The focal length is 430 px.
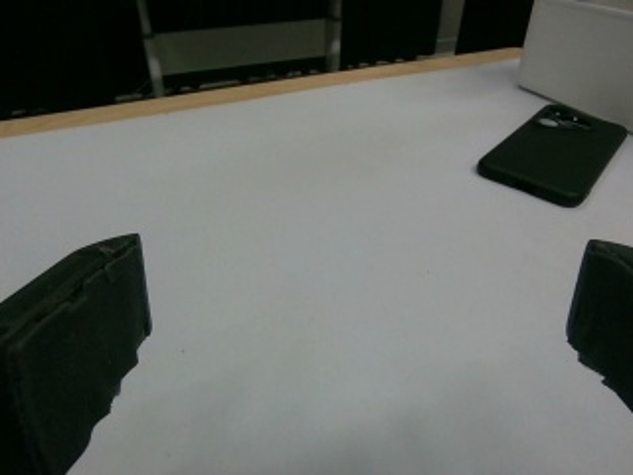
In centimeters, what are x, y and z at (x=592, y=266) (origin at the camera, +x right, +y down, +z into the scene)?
(5.5, 0.6, 8.4)

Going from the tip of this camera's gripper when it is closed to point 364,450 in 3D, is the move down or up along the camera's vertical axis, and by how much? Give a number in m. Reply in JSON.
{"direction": "down", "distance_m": 0.073}

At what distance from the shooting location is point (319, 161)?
336 millimetres

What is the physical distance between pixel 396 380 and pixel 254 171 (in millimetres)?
193

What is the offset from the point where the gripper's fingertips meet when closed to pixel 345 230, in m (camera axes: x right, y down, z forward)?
(0.007, -0.011, 0.154)

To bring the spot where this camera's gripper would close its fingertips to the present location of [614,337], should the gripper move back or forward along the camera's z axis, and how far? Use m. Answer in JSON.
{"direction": "back", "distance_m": 0.033}

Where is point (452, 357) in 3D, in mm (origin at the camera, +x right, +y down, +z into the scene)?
(62, 54, 195)

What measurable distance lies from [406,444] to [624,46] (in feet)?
1.314

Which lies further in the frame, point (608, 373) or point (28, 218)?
point (28, 218)

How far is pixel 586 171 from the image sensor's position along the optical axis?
316 millimetres

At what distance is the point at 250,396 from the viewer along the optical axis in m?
0.176

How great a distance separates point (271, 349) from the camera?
0.194 meters

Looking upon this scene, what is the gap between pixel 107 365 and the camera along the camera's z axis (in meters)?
0.074

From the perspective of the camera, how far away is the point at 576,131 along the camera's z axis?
370 mm

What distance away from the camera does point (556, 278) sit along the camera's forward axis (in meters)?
0.238

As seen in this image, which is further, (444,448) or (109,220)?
(109,220)

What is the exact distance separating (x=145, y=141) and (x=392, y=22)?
2326 millimetres

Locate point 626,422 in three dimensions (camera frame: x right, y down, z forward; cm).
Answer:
(12.5, 7.5, 17.2)

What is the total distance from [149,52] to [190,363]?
160.5 centimetres

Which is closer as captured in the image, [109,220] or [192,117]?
[109,220]

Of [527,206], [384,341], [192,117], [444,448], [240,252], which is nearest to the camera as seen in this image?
[444,448]

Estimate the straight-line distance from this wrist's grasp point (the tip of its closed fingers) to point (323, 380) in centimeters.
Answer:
8.9

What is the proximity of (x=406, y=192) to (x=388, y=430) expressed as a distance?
17.7 cm

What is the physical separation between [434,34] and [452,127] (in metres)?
2.412

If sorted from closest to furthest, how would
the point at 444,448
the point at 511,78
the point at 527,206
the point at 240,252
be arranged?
the point at 444,448 → the point at 240,252 → the point at 527,206 → the point at 511,78

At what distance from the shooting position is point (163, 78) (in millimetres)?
1609

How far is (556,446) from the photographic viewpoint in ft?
0.536
